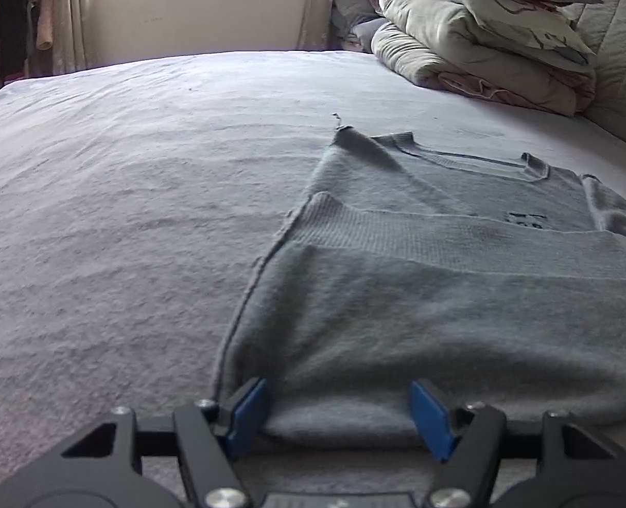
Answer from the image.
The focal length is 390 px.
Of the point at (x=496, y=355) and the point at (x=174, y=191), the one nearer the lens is the point at (x=496, y=355).
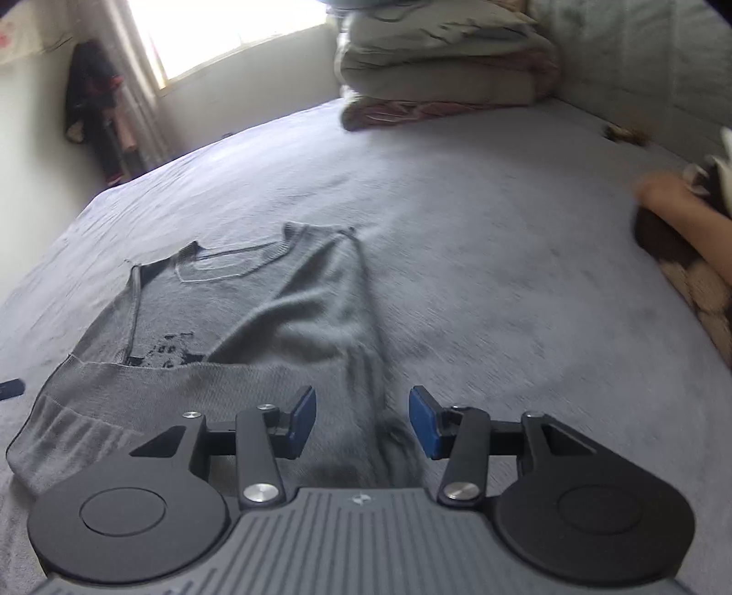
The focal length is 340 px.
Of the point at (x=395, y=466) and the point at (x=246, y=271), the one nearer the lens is the point at (x=395, y=466).
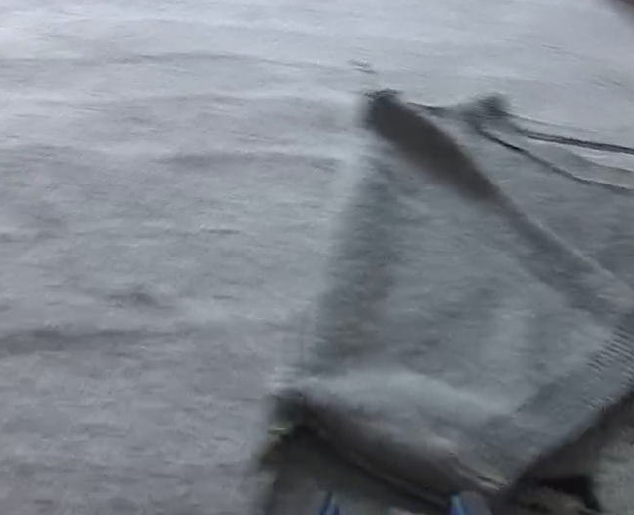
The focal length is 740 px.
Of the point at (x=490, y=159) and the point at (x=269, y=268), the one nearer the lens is the point at (x=269, y=268).
